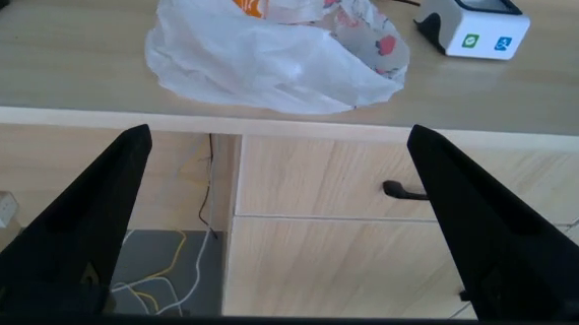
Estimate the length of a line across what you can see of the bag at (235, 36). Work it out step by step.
Real size ≈ 28.4 cm
Opposite edges: (146, 36), (399, 36)
Apparent size = 399 − 146 = 253 px
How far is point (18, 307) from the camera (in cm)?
6.1
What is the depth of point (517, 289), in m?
0.075
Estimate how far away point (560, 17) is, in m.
0.619
